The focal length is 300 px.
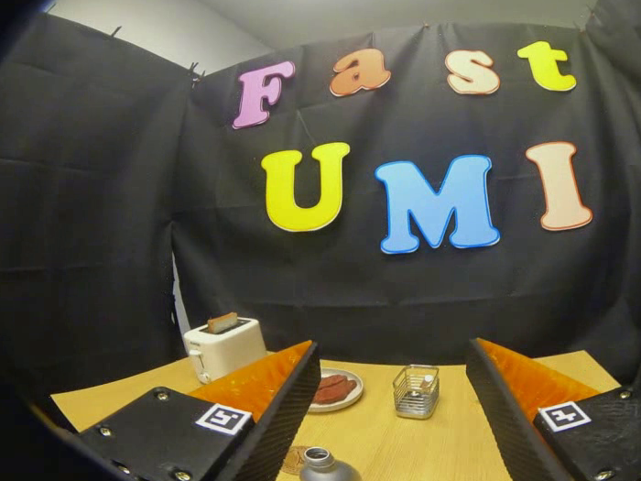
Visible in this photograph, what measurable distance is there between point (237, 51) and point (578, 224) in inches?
100.83

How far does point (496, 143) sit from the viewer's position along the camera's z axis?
700 mm

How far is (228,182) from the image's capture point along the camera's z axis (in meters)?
1.06

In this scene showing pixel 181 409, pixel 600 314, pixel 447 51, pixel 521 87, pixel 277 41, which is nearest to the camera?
pixel 181 409

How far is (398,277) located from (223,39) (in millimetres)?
2388

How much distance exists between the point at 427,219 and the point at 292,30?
7.913 ft

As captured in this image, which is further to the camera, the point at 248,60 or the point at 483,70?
the point at 248,60

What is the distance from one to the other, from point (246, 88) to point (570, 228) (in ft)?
4.31

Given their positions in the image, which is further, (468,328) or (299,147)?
(299,147)

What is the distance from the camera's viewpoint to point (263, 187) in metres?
1.00

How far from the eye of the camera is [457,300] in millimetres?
731

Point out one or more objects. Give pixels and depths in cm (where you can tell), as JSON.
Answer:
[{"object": "light wooden table", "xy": [436, 464]}, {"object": "white toaster", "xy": [222, 348], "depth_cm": 63.1}, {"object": "wire-mesh cup", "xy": [416, 391]}]

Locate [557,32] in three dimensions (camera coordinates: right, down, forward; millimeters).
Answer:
(820, -915, 577)

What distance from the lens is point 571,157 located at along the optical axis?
60.0cm

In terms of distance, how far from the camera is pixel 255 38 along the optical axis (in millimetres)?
2085

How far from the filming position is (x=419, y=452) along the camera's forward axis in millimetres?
327

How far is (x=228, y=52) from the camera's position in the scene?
1.82 meters

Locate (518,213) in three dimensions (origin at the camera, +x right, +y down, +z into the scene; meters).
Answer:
(0.522, -0.082, 0.670)
